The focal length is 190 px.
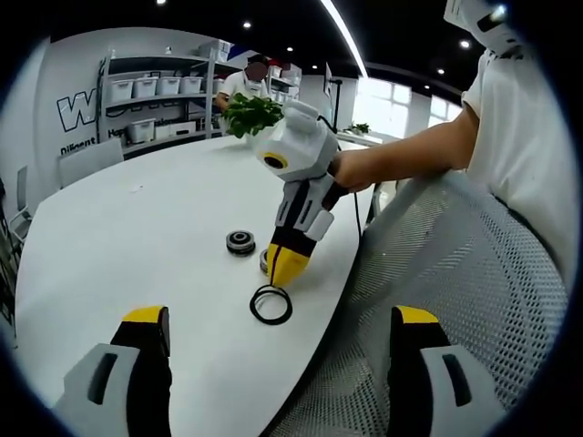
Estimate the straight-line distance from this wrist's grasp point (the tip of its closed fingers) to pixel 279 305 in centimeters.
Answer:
9.7

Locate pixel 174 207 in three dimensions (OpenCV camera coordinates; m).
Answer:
(-0.245, -0.033, 0.368)

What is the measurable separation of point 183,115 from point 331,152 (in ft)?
10.255

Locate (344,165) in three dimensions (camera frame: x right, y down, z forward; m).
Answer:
(0.068, -0.067, 0.214)

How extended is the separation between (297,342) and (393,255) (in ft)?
0.547

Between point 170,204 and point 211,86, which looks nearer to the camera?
point 170,204

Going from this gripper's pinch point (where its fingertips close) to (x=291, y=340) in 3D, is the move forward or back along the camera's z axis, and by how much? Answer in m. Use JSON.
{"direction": "forward", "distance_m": 0.051}

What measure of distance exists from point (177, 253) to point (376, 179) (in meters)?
0.306

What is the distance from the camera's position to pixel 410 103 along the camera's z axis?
3.917 metres

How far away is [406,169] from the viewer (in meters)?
0.235

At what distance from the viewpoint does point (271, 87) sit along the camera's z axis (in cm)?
368.0

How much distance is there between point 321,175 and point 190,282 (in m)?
0.200

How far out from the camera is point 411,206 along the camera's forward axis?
0.264m

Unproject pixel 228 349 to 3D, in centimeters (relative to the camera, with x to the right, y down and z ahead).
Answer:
(-5.7, 12.2, 15.0)

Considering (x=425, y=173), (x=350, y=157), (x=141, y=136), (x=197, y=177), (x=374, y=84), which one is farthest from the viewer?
(x=374, y=84)

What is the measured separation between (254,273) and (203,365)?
0.446ft

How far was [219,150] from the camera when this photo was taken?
0.884m

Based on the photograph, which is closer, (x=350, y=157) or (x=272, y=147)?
(x=272, y=147)

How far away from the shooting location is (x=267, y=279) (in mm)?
236

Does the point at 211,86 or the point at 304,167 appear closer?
the point at 304,167

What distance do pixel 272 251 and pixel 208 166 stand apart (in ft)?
1.813

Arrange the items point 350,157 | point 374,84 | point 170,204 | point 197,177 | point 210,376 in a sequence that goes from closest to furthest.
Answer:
1. point 210,376
2. point 350,157
3. point 170,204
4. point 197,177
5. point 374,84

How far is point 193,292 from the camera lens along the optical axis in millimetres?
201

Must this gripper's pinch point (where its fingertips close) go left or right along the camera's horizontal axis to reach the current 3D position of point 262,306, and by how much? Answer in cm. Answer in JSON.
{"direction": "left", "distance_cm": 3.1}

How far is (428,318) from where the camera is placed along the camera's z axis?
74 millimetres

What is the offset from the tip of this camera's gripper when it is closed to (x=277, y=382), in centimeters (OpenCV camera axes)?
(-1.2, 8.4, 1.1)

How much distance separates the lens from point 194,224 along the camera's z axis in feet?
1.060
